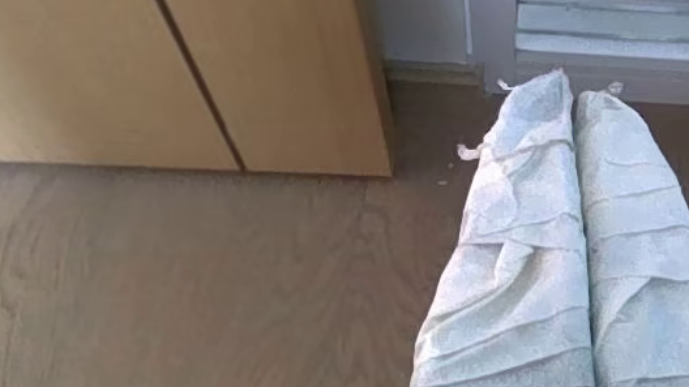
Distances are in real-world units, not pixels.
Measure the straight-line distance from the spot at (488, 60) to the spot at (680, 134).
Just about 217 mm.
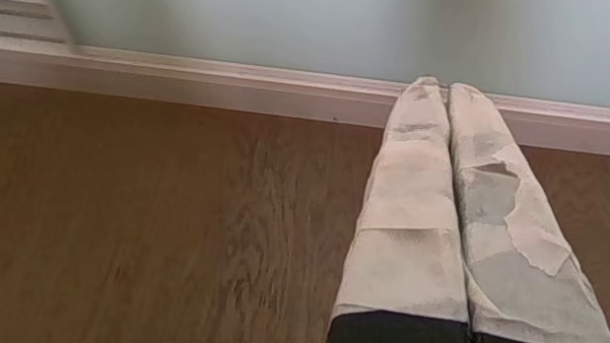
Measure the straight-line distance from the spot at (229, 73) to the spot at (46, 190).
Just about 277 mm.
